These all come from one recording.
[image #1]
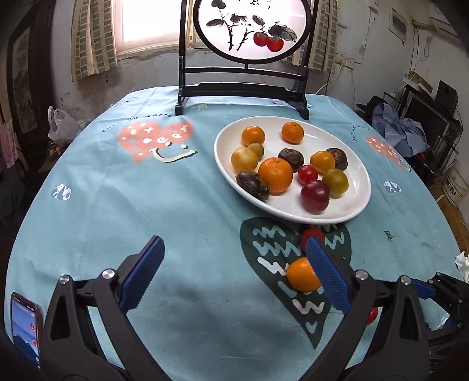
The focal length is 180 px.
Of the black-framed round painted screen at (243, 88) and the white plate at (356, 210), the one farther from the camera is the black-framed round painted screen.
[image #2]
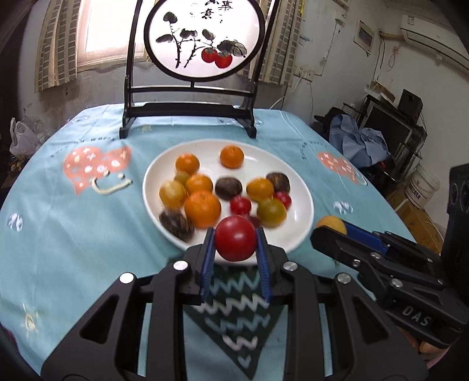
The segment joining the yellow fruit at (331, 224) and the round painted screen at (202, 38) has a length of 47 cm.
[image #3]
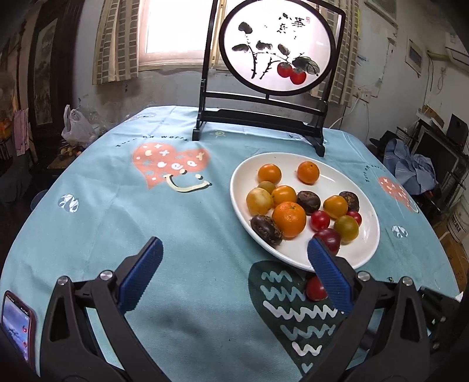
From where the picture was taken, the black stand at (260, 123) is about 48 cm away.
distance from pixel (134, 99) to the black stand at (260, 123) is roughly 97 cm
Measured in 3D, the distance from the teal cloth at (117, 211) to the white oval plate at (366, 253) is 35 cm.
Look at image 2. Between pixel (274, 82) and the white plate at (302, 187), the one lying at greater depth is pixel (274, 82).
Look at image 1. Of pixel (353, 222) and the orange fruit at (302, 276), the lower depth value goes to the orange fruit at (302, 276).
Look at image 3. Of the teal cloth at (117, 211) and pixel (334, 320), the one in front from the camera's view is pixel (334, 320).
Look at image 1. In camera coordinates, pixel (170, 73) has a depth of 89 cm.
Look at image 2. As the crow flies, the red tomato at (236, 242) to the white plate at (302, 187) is 23 cm.
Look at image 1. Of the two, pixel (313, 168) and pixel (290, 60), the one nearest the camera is pixel (313, 168).
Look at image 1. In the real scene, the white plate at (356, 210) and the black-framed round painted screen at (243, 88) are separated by 42 cm, point to point.
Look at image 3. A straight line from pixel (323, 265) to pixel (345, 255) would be 17 cm long.
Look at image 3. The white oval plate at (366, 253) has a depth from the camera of 18 cm.
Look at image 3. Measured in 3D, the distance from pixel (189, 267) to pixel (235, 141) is 32 cm.
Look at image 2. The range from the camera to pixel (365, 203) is 34 cm.
